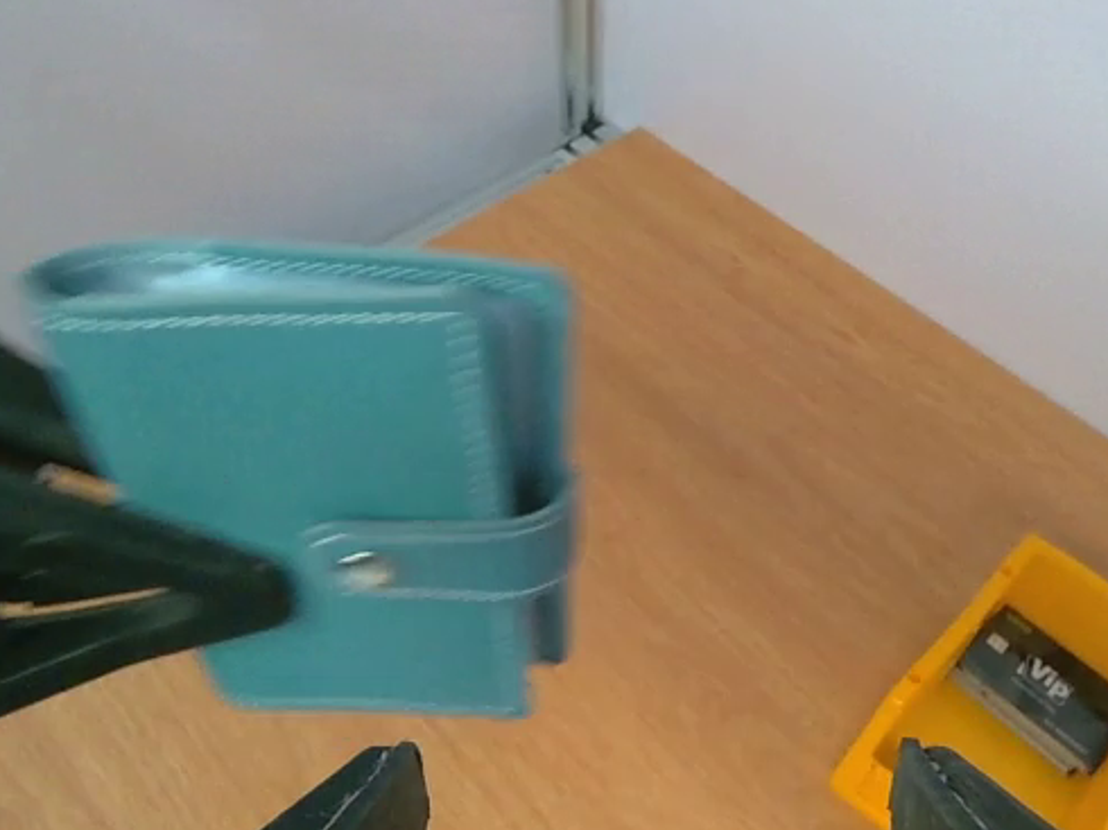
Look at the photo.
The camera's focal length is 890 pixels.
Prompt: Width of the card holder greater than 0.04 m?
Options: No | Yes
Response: Yes

